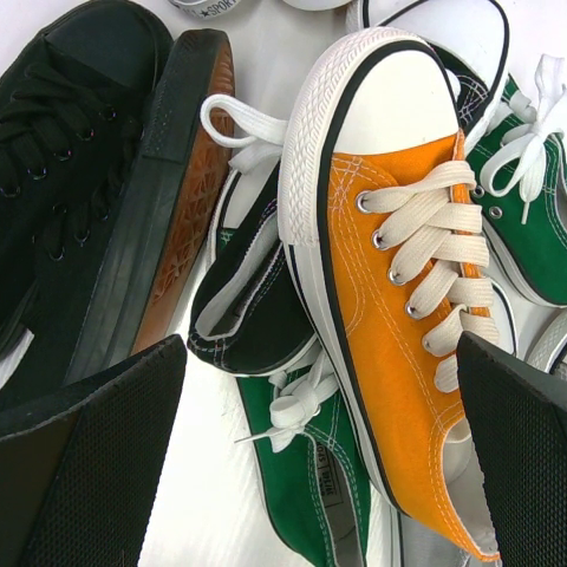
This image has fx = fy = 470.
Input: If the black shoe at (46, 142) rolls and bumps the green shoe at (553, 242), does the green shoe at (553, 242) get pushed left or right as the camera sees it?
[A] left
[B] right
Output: [B]
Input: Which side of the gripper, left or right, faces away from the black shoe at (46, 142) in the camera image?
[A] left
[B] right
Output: [B]
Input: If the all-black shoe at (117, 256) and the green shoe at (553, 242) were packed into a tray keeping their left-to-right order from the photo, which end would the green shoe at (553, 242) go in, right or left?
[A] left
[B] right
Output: [B]
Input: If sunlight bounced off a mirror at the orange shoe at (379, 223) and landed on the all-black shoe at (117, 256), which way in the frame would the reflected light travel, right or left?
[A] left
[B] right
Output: [A]
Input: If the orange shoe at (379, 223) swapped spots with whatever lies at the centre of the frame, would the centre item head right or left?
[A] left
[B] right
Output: [B]
